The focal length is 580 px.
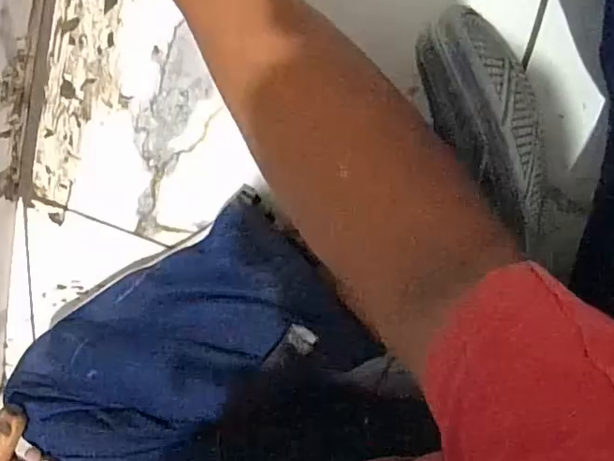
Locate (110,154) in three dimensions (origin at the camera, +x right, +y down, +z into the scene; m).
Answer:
(-0.169, -0.067, 0.480)

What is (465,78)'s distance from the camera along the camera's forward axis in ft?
0.944

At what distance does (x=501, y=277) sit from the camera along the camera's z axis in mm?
242

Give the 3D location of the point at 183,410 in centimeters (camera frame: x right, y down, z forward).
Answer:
(-9.7, 14.7, 44.9)

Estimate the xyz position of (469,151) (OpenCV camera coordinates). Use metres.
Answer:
(0.091, -0.043, 0.308)

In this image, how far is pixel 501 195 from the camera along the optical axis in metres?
0.312

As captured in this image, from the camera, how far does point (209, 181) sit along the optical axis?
1.560ft

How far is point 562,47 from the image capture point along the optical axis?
35.8 centimetres

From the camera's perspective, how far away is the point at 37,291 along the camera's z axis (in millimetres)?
602

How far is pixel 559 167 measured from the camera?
405mm

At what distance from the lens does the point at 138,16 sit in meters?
0.408

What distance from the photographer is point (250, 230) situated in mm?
454
